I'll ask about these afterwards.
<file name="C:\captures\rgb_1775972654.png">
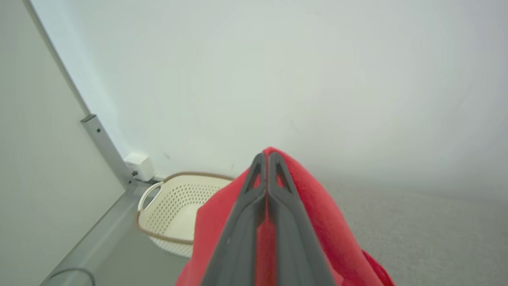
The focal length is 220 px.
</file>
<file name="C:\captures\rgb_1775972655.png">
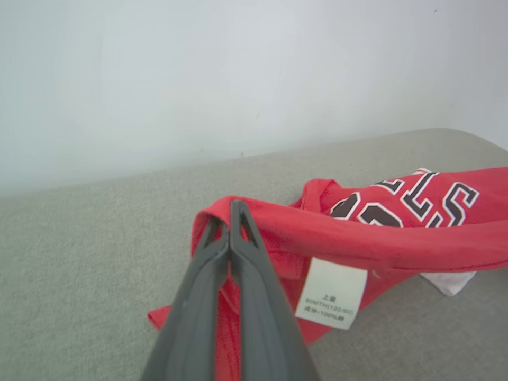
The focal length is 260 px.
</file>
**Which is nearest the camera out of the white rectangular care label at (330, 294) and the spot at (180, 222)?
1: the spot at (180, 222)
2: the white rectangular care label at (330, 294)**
2

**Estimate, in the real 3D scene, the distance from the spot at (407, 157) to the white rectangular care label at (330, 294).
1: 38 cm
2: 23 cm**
1

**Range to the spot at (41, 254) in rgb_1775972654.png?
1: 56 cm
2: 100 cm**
1

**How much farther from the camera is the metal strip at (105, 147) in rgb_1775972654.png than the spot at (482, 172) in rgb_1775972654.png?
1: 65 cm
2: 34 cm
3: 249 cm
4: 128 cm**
2

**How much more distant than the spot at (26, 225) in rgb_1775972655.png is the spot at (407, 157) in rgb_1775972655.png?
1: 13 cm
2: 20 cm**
2

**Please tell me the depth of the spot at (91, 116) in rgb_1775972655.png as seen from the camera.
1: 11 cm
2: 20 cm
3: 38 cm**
3

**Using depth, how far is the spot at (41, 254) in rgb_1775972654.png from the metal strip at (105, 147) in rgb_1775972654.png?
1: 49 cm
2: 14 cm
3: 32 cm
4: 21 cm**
3

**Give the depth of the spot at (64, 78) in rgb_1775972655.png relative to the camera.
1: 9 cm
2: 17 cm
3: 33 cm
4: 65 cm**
3

